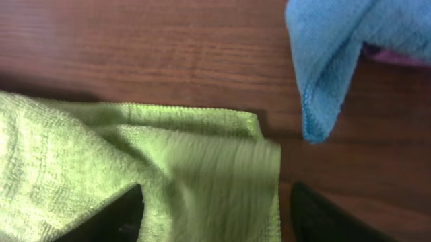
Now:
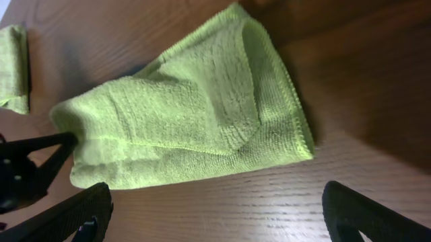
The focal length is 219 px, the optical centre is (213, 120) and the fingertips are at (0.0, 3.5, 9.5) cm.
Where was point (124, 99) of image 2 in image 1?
[42, 139]
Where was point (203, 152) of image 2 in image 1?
out of view
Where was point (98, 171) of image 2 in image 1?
out of view
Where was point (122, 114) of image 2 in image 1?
[22, 156]
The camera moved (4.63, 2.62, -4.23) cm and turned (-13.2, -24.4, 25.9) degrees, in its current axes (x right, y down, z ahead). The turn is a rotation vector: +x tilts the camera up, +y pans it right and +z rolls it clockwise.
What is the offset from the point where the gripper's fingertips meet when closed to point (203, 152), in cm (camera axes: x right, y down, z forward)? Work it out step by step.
In image 1: out of view, so can't triangulate
Estimated depth ≈ 16.4 cm
Right of the camera = (x - centre x) · depth / focal length = (203 - 213) · 16.4 / 219 = -0.7 cm
Down from the camera = (y - centre y) · depth / focal length = (152 - 120) · 16.4 / 219 = 2.4 cm
From the fingertips = (right, down, depth) - fingertips = (-0.7, 2.4, 16.4) - (0.0, 3.5, 9.5) = (-0.7, -1.1, 6.9) cm
Between the fingers? no
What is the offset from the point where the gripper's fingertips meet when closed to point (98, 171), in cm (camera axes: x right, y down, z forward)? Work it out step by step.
In image 1: out of view, so can't triangulate
Estimated depth ≈ 25.4 cm
Right of the camera ≈ -13.4 cm
Down from the camera ≈ 6.1 cm
From the fingertips = (right, down, depth) - fingertips = (-13.4, 6.1, 25.4) - (0.0, 3.5, 9.5) = (-13.4, 2.6, 15.9) cm
Between the fingers? no
